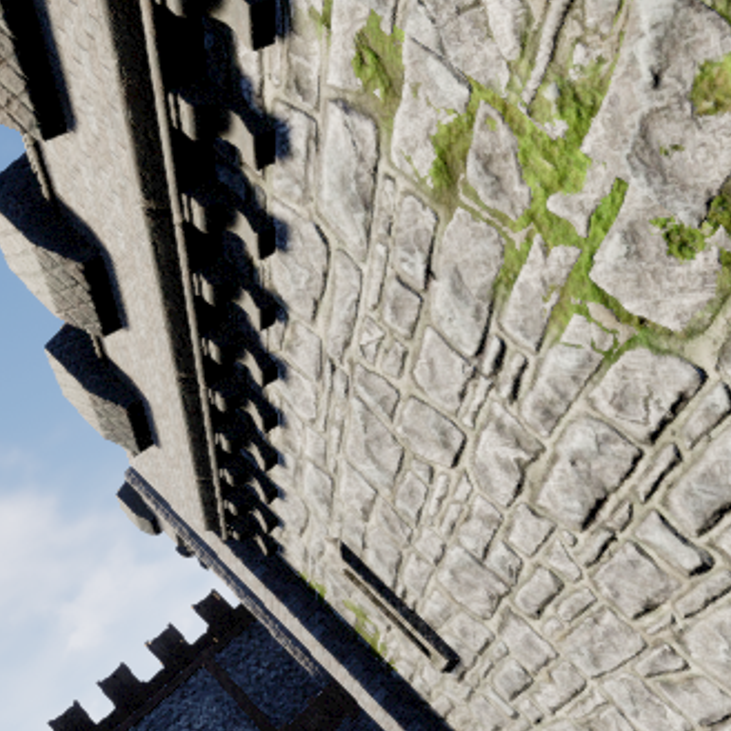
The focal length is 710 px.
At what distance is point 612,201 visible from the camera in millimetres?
3950

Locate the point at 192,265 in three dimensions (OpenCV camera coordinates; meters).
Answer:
(-1.73, -0.98, 7.61)

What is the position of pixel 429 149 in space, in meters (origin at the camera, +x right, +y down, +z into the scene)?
(0.45, -1.39, 4.81)

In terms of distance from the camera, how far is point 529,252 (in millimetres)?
4593

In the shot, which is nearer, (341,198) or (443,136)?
(443,136)

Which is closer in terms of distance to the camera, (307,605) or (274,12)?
(274,12)

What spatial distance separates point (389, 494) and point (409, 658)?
156 inches

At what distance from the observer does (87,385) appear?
11.5 metres

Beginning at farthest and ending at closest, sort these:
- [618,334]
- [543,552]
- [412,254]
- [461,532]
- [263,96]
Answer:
[461,532] > [543,552] > [263,96] > [412,254] > [618,334]

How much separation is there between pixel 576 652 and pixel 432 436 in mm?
2662

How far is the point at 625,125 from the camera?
3.64 m

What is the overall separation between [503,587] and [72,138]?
6.39 metres

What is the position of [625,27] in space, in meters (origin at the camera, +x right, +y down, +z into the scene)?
(1.24, -1.57, 3.41)

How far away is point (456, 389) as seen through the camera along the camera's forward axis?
5969mm

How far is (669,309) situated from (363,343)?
3.21 m

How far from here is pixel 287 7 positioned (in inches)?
203

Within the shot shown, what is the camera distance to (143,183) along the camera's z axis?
7.05 metres

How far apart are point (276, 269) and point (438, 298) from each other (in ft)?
7.23

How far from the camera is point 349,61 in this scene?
16.3 feet

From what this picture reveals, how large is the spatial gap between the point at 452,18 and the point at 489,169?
85 centimetres

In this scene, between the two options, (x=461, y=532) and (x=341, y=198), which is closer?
(x=341, y=198)

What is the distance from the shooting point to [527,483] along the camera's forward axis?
5901 mm

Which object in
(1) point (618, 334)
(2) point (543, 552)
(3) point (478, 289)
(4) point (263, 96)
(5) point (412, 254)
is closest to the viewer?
(1) point (618, 334)
